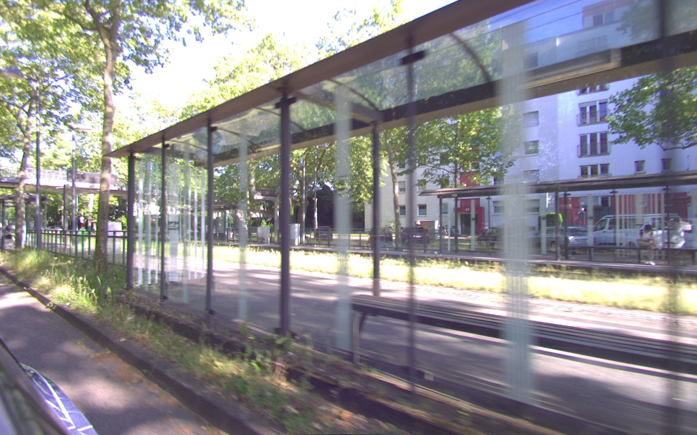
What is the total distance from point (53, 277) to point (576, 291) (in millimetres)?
10991

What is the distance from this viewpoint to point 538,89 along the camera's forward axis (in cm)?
197

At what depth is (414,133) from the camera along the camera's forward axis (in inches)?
92.9

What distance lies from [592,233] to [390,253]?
696cm

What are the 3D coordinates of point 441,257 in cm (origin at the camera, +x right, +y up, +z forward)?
(340, -140, 1253)

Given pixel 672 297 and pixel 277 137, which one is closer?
pixel 277 137

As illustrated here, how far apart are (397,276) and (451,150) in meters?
32.5

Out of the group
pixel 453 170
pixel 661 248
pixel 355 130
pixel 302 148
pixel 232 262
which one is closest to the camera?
pixel 355 130

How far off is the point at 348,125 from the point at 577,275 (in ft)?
30.4

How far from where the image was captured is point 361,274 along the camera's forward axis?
10.1m

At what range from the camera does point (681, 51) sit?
1.54 metres

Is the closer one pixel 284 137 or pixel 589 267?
pixel 284 137

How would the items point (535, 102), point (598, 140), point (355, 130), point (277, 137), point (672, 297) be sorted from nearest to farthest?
point (535, 102)
point (355, 130)
point (277, 137)
point (672, 297)
point (598, 140)

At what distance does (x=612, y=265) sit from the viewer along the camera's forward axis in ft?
32.8

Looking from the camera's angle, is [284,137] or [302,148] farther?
[302,148]

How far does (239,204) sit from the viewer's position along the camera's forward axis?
3822 mm

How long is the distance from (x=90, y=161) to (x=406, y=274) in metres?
65.3

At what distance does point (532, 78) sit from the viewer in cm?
198

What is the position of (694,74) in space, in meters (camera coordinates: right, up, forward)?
(1.49, 0.59, 1.53)

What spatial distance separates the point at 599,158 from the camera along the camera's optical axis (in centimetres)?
3171

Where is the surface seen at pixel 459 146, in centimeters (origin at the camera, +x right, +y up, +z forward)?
(667, 390, 2076)

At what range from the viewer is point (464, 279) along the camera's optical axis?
848 cm

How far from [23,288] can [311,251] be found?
33.8 feet
